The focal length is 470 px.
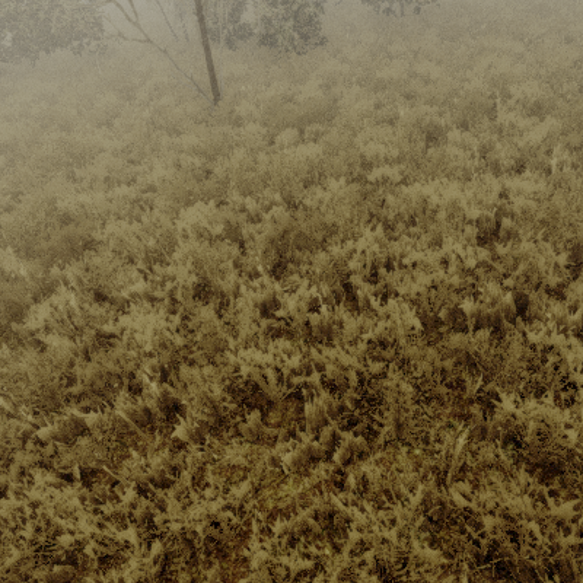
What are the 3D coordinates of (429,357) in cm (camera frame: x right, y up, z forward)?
(102, -48, 335)

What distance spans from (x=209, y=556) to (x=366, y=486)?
1150 millimetres

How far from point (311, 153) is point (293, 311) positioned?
11.2 ft

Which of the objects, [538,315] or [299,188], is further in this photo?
[299,188]

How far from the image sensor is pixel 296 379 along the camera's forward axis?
12.6 ft

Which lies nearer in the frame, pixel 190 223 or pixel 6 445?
pixel 6 445

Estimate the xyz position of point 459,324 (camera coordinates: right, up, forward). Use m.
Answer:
(1.65, -0.32, 4.41)

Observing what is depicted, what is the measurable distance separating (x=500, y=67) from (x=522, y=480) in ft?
28.9

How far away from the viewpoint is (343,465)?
11.4 feet

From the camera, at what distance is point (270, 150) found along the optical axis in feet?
26.7

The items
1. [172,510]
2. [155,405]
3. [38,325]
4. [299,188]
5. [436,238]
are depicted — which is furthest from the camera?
[299,188]

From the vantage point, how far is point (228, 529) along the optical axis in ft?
10.4

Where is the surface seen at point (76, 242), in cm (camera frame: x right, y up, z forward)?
(-255, 59, 586)

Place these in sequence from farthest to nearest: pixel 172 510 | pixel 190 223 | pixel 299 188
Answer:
pixel 299 188 > pixel 190 223 > pixel 172 510

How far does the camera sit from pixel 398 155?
6862 mm

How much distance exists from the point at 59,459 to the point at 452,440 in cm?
290

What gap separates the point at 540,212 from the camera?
15.5 feet

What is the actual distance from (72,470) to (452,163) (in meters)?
5.81

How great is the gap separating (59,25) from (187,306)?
1269 centimetres

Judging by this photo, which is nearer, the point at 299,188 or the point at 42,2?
the point at 299,188

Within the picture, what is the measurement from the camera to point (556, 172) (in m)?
6.05

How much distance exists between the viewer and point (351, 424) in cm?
378

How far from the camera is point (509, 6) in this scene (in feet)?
46.2
